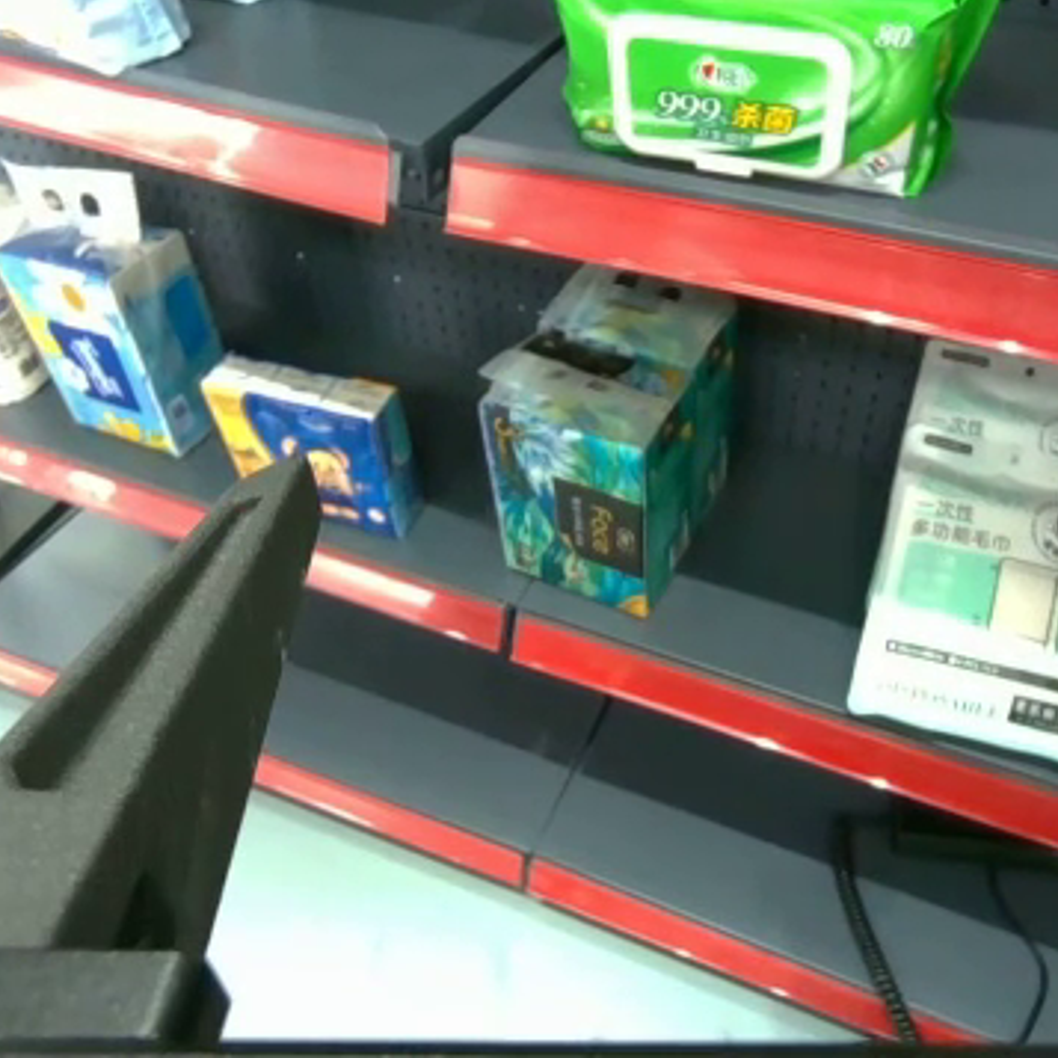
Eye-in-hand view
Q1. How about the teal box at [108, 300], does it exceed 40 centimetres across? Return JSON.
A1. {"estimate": false}

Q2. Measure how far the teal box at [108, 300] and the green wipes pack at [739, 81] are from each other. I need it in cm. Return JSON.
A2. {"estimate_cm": 55.9}

